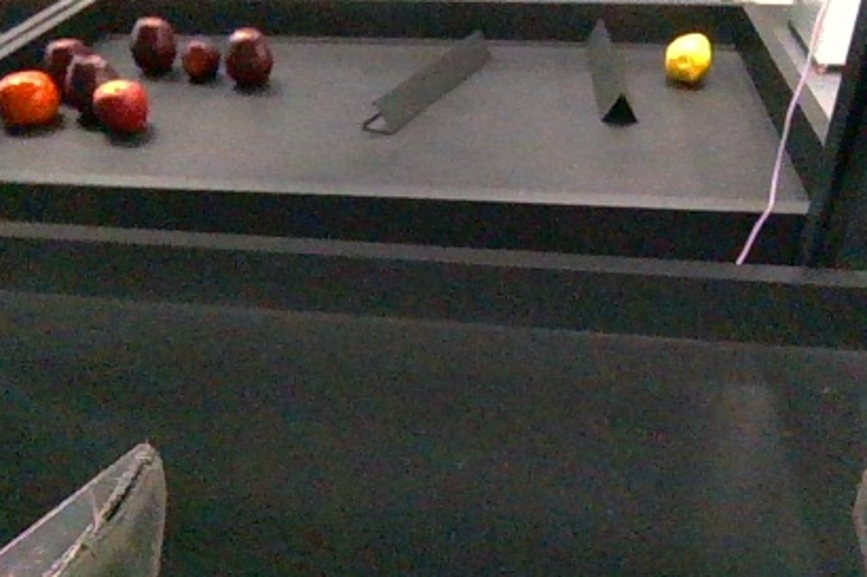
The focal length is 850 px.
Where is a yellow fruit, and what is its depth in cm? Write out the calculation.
Location: (690, 58)
Endpoints: (688, 34), (688, 87)
Span in the image = 87 − 34 = 53 px
Actual span ≈ 8.0 cm
Distance = focal length × actual span ÷ span in the image = 850 × 8.0 ÷ 53 = 128.3 cm
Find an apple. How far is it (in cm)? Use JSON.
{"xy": [121, 106], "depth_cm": 117.7}
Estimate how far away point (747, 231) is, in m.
0.837
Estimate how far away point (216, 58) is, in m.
1.392
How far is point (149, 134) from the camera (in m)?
1.189
